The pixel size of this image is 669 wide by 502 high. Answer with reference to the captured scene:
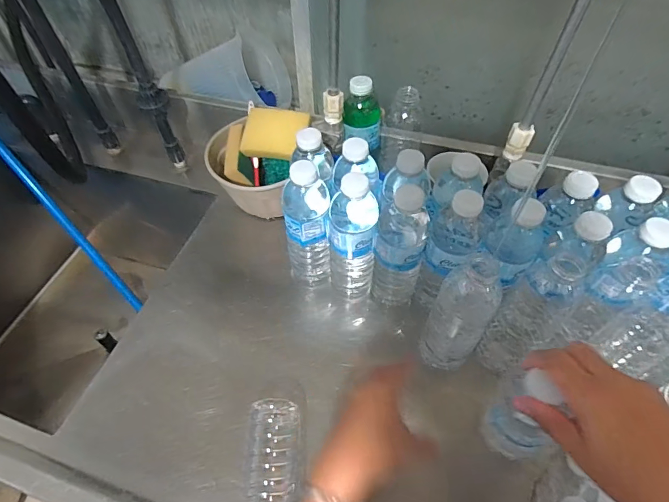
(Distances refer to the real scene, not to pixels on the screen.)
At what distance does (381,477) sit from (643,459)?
7.07 inches

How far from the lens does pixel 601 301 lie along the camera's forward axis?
1.555 ft

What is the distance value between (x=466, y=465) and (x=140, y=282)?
863mm

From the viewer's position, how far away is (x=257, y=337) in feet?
1.890

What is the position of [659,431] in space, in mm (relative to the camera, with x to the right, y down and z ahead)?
(198, 110, 251)

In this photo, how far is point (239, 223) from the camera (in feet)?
2.203

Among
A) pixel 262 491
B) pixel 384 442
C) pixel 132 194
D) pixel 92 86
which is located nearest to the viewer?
pixel 384 442

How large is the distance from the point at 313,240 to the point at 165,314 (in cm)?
24.8

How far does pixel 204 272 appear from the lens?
2.052ft

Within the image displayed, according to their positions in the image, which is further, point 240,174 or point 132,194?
point 132,194

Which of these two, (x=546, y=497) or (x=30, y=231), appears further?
(x=30, y=231)

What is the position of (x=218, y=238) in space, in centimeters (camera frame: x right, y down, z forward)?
(-18.8, -2.0, 65.2)

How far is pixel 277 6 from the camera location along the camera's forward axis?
0.695 metres

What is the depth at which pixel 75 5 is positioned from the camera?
2.724 feet

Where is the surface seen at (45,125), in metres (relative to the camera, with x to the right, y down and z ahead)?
(-0.542, -0.236, 0.751)

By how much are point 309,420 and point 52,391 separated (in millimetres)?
702

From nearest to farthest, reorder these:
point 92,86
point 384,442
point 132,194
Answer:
1. point 384,442
2. point 92,86
3. point 132,194

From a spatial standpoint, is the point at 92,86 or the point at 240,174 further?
the point at 92,86

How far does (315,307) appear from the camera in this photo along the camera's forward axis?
1.953 ft

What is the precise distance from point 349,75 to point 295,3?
0.444ft

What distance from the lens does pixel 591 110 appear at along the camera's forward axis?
0.626 metres

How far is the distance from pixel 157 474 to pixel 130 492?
31 millimetres

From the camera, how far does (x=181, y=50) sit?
0.835 meters
